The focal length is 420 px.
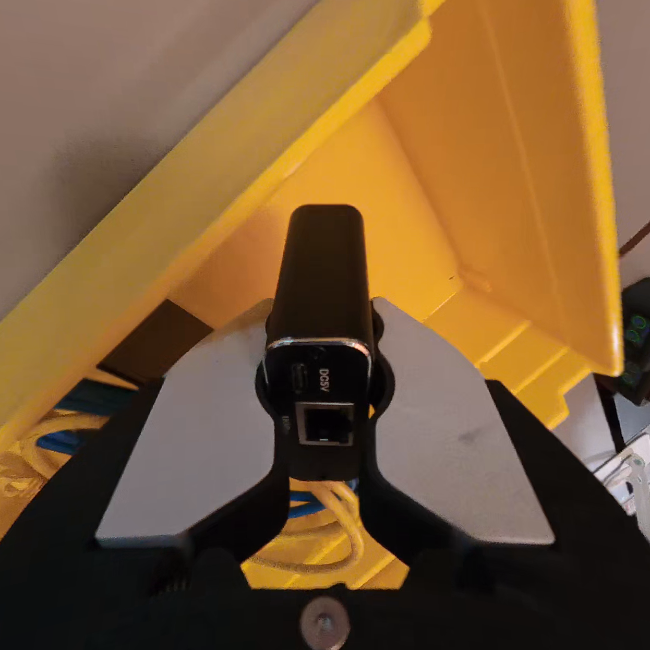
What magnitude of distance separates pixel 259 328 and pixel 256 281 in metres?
0.11

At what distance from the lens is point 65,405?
0.17 meters

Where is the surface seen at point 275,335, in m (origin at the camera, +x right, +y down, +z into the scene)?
(-0.010, 0.002, 0.087)

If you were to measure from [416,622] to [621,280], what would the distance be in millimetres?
443

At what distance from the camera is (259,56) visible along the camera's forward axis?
0.17 m

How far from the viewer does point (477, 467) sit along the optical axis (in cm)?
7.4

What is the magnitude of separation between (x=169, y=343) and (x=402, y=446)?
0.482ft

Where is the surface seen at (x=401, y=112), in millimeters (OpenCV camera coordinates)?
(34, -95, 189)

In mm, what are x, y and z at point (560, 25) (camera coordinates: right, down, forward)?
(59, -75, 106)

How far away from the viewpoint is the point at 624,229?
0.34m

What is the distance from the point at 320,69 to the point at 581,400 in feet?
1.79

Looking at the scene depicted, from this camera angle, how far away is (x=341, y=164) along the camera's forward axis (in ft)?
0.67

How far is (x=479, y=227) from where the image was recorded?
21.6 cm

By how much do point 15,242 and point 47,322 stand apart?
0.06m

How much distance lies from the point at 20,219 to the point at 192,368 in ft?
0.40

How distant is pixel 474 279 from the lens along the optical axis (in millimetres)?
272

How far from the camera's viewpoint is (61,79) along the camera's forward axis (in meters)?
0.15

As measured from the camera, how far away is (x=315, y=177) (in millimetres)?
202
